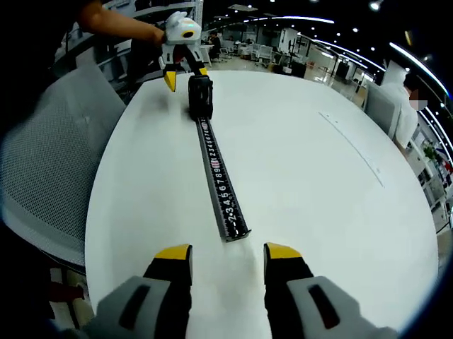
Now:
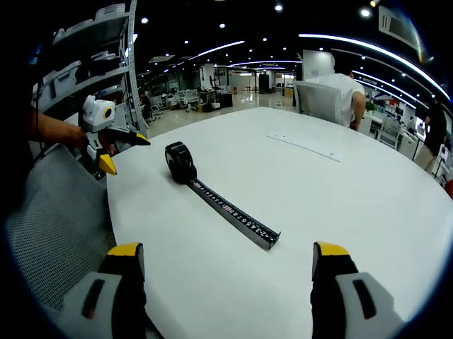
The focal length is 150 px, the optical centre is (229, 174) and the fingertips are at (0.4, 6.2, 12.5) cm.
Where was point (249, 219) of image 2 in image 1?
[229, 190]
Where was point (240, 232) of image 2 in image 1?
[210, 200]
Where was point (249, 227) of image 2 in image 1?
[222, 199]
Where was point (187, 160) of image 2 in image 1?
[203, 95]
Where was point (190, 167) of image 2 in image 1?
[207, 104]
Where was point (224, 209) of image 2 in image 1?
[211, 163]
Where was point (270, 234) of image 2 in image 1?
[238, 224]
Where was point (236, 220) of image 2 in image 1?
[213, 184]
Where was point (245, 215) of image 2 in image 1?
[229, 182]
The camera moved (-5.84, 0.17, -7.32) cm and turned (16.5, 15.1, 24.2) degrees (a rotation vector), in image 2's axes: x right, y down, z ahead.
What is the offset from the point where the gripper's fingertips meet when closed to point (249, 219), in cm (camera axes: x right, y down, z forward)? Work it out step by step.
Same point in image 1: (229, 190)
Lens distortion: small
Corrected for the turn = (229, 190) rotated by (-16.5, -15.1, -24.2) degrees = (205, 244)
Disparity in x = 205 - 249 = -44 px
Pixels from centre = 205 - 229 = -24 px
Depth = (focal length * move right - pixels from centre * move ahead) / disparity = (150 * (-5.84) - (-24) * (-7.32)) / (-44) = (-876 - 175.68) / (-44) = -1051.68 / (-44) = 23.9 cm
Right of the camera ≈ 3.3 cm
Down from the camera ≈ 7.6 cm
Offset = (right, down, depth) - fingertips = (3.3, 7.6, 23.9) - (0.4, 6.2, 12.5) = (2.9, 1.4, 11.4) cm
Between the fingers? no
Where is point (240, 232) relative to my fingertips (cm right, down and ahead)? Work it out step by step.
Same point in image 1: (210, 200)
Lens distortion: small
Corrected for the turn = (210, 200) rotated by (-16.5, -15.1, -24.2) degrees = (189, 267)
Disparity in x = 189 - 240 = -51 px
Pixels from centre = 189 - 229 = -40 px
Depth = (focal length * move right - pixels from centre * move ahead) / disparity = (150 * (-5.84) - (-40) * (-7.32)) / (-51) = (-876 - 292.8) / (-51) = -1168.8 / (-51) = 22.9 cm
Right of the camera ≈ 1.7 cm
Down from the camera ≈ 9.5 cm
Offset = (right, down, depth) - fingertips = (1.7, 9.5, 22.9) - (0.4, 6.2, 12.5) = (1.3, 3.3, 10.4) cm
Between the fingers? no
